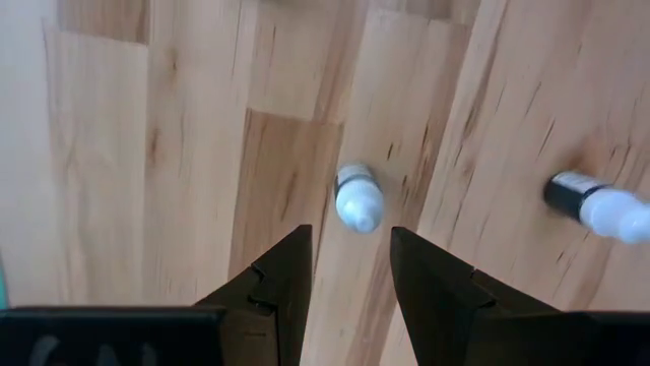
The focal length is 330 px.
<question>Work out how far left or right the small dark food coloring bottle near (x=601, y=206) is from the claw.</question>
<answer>I need to move sideways to line up with the small dark food coloring bottle near (x=601, y=206), and the move is 93 millimeters right.</answer>
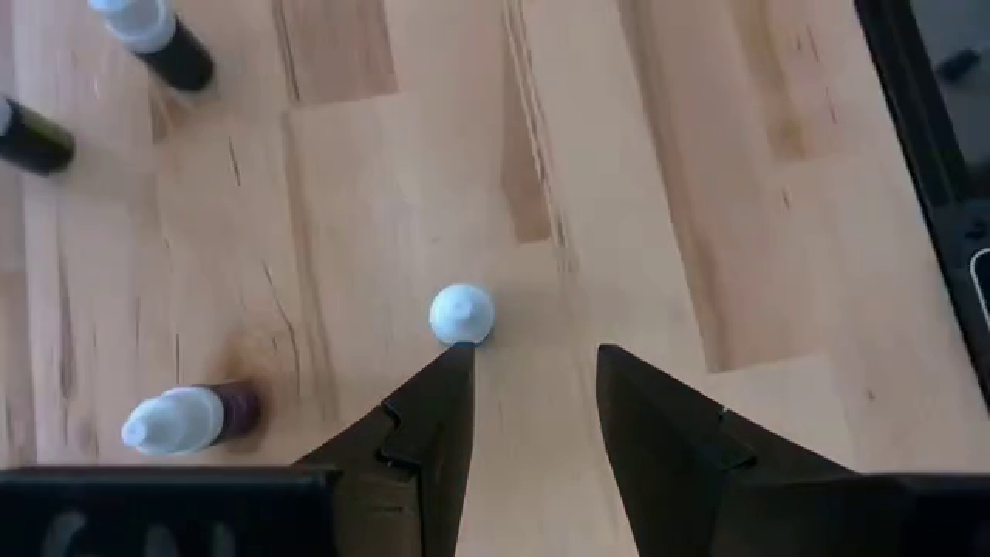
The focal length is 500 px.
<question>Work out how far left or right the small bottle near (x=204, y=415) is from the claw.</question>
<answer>I need to move sideways to line up with the small bottle near (x=204, y=415), and the move is 88 millimeters left.</answer>
